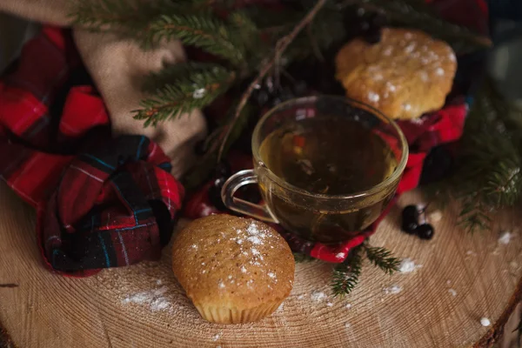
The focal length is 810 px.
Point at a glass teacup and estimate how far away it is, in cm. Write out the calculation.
Position in the image: (322, 167)
Edges: (223, 197), (405, 143)
Apparent size = sqrt((405 - 223)^2 + (197 - 143)^2) = 190 px
Real size: about 11.7 cm
Distance = focal length * real size / apparent size = 810 * 11.7 / 190 = 49.9 cm
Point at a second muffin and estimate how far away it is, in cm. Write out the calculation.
Position in the image: (233, 268)
Edges: (173, 244), (291, 290)
Apparent size = sqrt((291 - 173)^2 + (290 - 244)^2) = 127 px
Real size: about 7.0 cm
Distance = focal length * real size / apparent size = 810 * 7.0 / 127 = 44.6 cm
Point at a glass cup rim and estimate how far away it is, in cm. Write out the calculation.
Position in the image: (326, 196)
Edges: (253, 137), (406, 161)
Apparent size = sqrt((406 - 253)^2 + (161 - 137)^2) = 155 px
Real size: about 8.9 cm
Distance = focal length * real size / apparent size = 810 * 8.9 / 155 = 46.5 cm
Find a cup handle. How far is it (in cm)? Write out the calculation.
Position in the image: (242, 203)
Edges: (229, 177), (275, 223)
Apparent size = sqrt((275 - 229)^2 + (223 - 177)^2) = 65 px
Real size: about 3.9 cm
Distance = focal length * real size / apparent size = 810 * 3.9 / 65 = 48.6 cm
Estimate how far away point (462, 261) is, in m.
0.496
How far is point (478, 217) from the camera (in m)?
0.519
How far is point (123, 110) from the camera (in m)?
0.521
